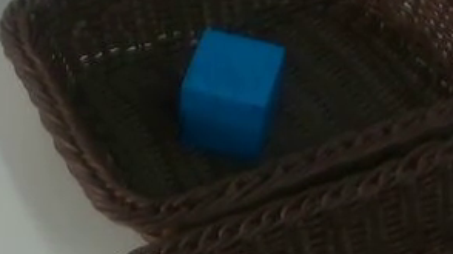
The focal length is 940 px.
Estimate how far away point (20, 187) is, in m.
0.564
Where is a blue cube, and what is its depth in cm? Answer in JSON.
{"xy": [228, 102], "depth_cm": 52.5}
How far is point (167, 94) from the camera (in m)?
0.598
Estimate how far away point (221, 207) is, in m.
0.476
